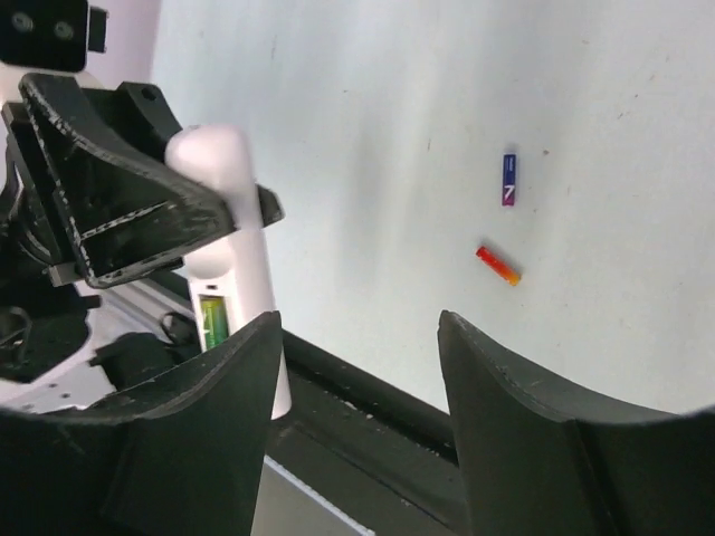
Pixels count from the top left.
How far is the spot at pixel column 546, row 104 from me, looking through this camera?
0.351 metres.
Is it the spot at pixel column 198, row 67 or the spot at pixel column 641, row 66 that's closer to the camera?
The spot at pixel column 641, row 66.
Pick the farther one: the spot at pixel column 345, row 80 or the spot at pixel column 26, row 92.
The spot at pixel column 345, row 80.
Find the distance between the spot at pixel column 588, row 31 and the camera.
0.333 metres.
